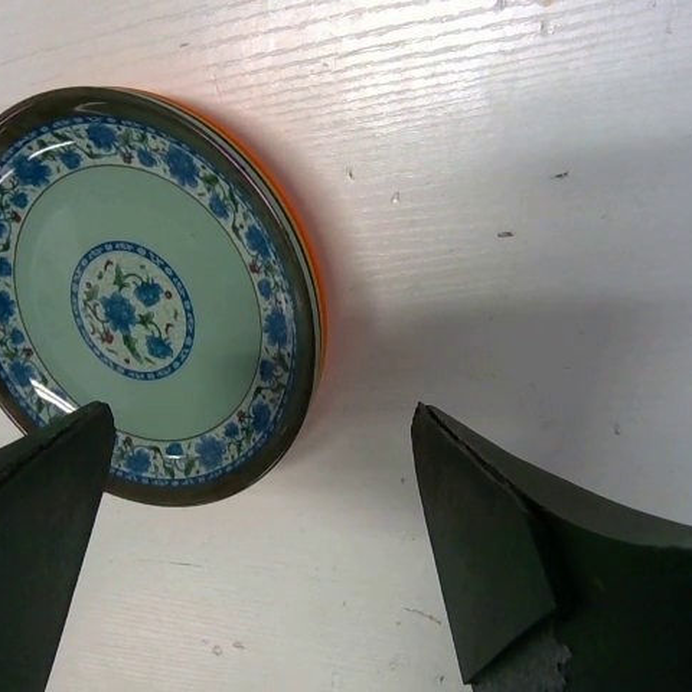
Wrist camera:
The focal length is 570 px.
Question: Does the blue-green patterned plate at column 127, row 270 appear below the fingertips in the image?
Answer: No.

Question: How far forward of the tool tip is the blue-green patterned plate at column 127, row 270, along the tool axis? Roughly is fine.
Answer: 7 cm in the pointing direction.

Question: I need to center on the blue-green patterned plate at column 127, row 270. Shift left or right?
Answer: Left, as far as I can tell.

